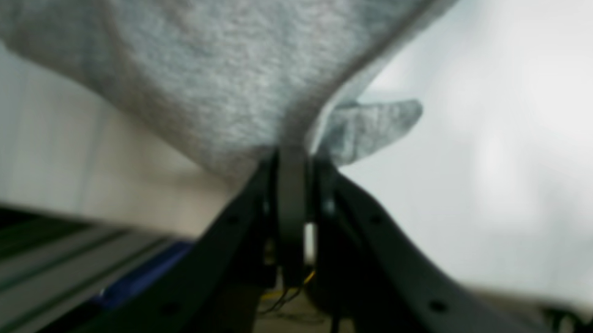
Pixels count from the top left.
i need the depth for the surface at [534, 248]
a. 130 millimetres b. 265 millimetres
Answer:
a
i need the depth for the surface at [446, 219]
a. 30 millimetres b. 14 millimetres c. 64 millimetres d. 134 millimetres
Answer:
d
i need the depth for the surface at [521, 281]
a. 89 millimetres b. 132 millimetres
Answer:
b
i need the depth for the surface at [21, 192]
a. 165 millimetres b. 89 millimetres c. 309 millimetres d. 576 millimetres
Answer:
a
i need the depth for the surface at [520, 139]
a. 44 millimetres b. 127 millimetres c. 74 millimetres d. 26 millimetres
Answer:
b
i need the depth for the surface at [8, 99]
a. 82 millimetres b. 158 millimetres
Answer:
b
